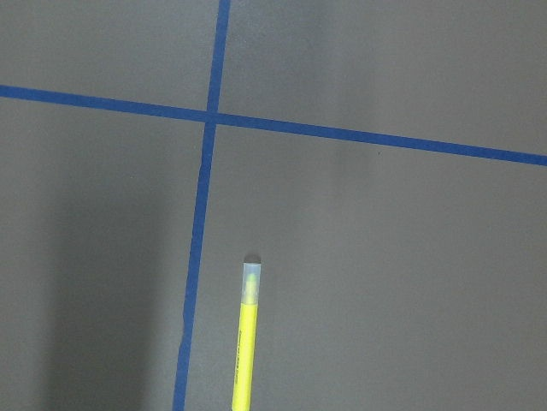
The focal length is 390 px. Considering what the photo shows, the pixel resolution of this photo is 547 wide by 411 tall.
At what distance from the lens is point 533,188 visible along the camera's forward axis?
0.392m

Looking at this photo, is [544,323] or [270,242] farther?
[544,323]

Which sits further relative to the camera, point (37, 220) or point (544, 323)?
point (544, 323)

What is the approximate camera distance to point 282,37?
36.8cm

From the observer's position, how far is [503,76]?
1.286 ft

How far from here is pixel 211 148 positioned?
14.10 inches

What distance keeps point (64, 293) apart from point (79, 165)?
0.111m

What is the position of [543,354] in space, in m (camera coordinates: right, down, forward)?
(0.267, 0.149, 0.389)

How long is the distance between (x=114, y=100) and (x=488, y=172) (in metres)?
0.360

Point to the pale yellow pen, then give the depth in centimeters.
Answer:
(246, 338), 35.8 centimeters

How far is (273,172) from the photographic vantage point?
1.194 feet

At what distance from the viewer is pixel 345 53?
1.229 feet

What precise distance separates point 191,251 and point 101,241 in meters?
0.079

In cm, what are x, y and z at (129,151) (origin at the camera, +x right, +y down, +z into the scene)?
(-12.8, -4.7, 35.0)

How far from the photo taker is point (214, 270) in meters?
0.356

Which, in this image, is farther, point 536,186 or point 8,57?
point 536,186

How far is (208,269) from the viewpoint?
355 millimetres

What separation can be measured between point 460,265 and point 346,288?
0.378 ft
